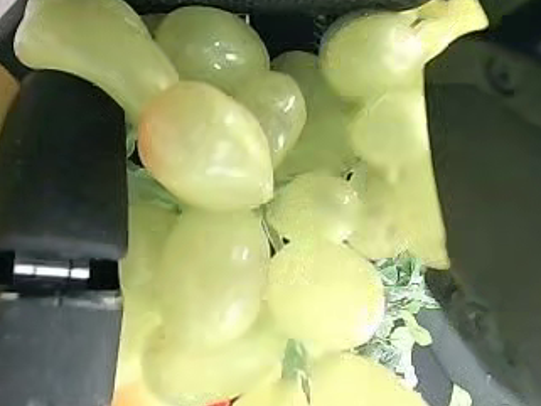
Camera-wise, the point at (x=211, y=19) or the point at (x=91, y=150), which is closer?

the point at (x=91, y=150)

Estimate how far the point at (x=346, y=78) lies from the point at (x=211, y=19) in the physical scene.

1.2 inches

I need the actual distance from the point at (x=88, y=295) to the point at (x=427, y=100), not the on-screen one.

2.1 inches

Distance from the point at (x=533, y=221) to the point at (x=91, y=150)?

2.3 inches

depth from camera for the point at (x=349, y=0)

3.6 inches

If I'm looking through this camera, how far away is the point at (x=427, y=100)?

2.9 inches

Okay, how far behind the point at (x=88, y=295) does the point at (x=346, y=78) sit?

1.6 inches

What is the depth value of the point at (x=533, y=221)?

2.6 inches

